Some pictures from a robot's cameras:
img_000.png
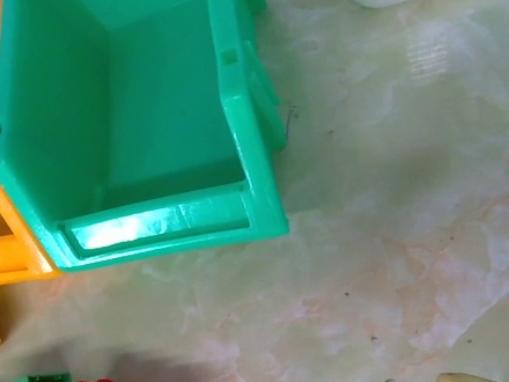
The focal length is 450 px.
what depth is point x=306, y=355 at Looks like 205 mm.
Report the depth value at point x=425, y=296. The depth is 196 mm.
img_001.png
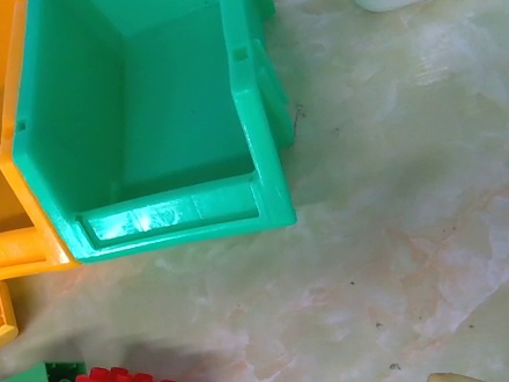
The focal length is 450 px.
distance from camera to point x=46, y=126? About 221 mm.
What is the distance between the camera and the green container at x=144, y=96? About 298 mm from the camera.
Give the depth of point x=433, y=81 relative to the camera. Point x=433, y=81 sits about 236 mm away.
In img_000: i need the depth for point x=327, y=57 It's about 250 mm away.
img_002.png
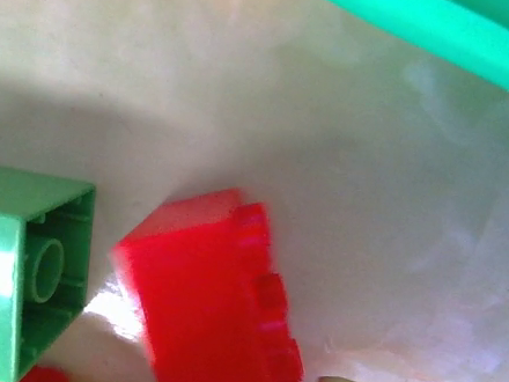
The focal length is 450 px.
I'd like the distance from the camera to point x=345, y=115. Its depth is about 96 mm.
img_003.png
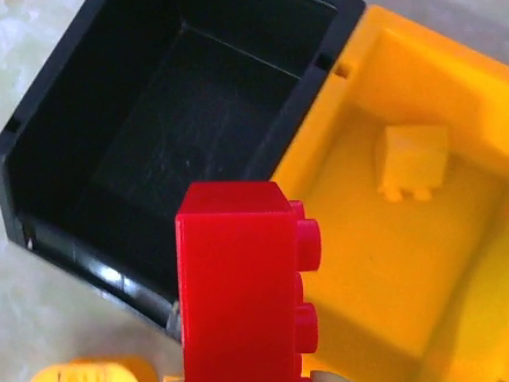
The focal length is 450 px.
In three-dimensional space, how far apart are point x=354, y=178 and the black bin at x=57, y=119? Close to 165 mm.
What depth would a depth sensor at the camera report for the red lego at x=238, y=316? About 71 mm from the camera.
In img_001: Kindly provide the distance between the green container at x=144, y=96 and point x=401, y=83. Straight line: 159 mm.
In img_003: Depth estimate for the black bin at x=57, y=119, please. It's 225 mm away.
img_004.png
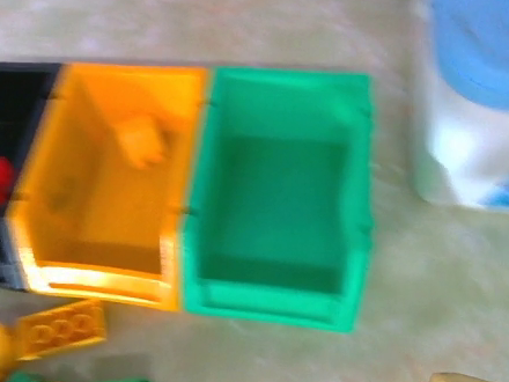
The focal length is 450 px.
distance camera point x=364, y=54 Close to 450 mm.
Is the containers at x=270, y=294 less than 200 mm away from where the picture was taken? no
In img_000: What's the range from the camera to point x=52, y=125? Somewhere near 227 mm.
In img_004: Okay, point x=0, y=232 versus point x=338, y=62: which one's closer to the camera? Pretty sure it's point x=0, y=232.
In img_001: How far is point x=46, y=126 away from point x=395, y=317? About 190 mm.
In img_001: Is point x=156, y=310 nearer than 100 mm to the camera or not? no
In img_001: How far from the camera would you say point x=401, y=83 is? About 242 mm.
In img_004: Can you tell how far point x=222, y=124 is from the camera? The camera is 353 mm from point x=222, y=124.
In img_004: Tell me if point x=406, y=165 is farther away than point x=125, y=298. yes
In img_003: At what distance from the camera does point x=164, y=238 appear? Its depth is about 267 mm.
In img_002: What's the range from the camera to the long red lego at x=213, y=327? Roughly 72 mm from the viewpoint.
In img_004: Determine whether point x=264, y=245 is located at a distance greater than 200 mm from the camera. yes
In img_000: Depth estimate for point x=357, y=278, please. I'd say 208 mm.
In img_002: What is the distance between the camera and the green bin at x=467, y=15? Roughly 58 mm from the viewpoint.
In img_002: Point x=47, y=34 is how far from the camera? Around 95 mm.
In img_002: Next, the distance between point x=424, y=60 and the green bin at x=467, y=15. About 36 mm.
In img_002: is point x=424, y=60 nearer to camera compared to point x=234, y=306 no
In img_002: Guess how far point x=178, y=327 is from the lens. Depth: 72 mm.
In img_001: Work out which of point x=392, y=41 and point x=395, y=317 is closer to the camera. Point x=395, y=317 is closer to the camera.
